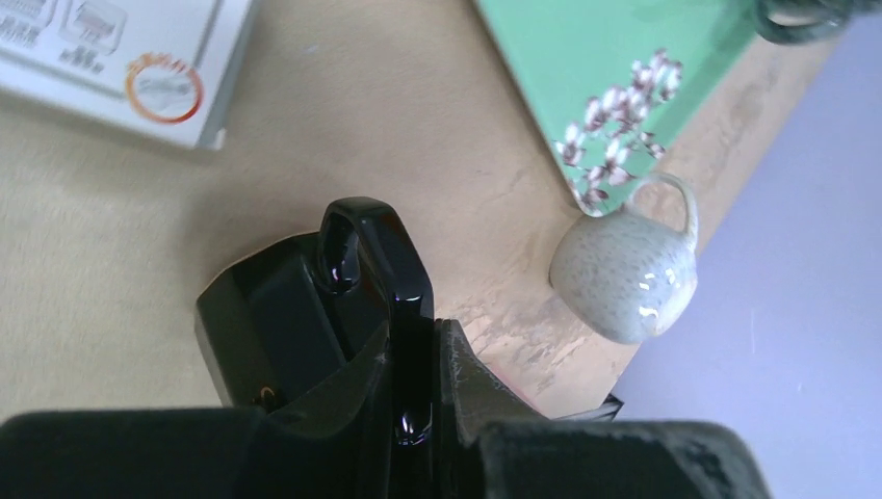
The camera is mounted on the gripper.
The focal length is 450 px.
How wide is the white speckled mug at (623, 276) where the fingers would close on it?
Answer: 107 mm
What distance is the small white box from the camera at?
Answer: 108 mm
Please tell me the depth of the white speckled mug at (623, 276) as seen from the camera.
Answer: 305 mm
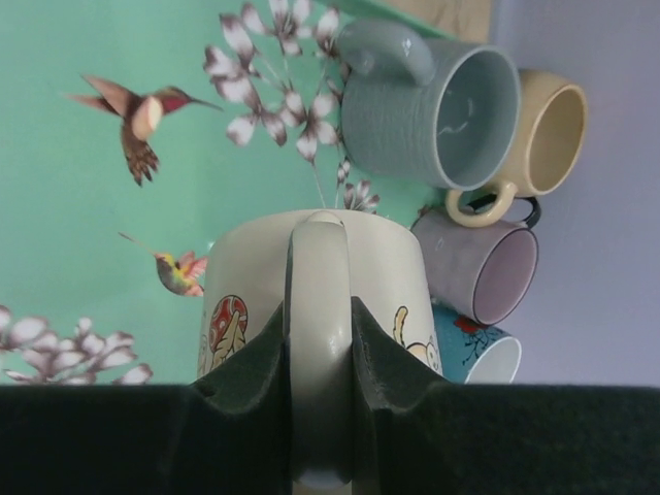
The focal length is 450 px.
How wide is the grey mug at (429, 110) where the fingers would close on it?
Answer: 87 mm
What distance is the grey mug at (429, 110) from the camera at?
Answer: 262 mm
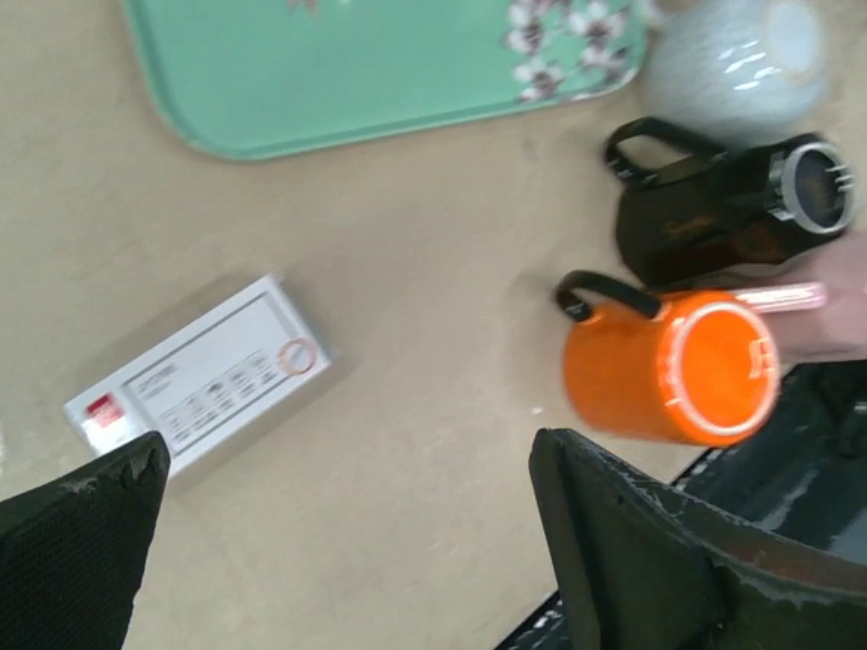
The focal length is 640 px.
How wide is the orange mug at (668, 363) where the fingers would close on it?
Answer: 79 mm
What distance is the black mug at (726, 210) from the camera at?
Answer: 333 mm
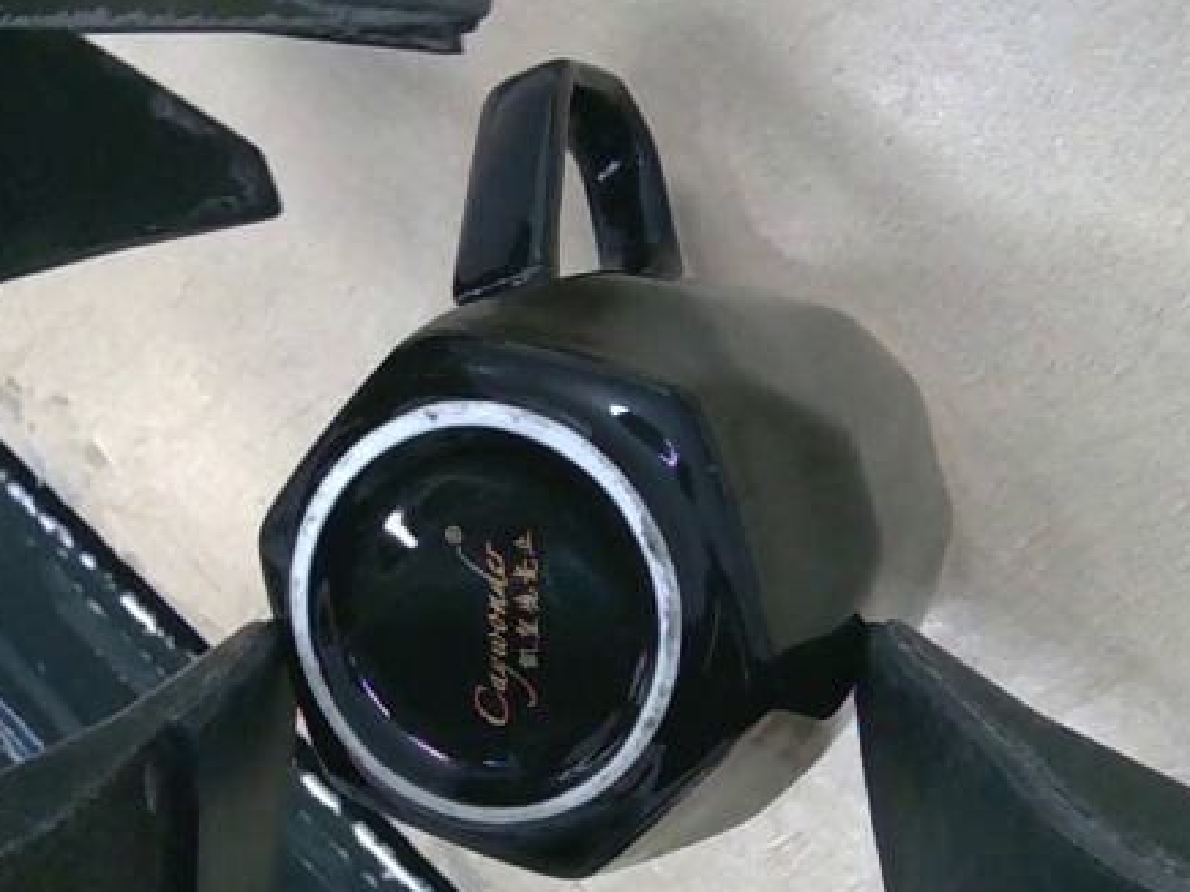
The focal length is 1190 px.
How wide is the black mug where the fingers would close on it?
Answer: 65 mm
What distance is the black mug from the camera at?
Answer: 119 mm
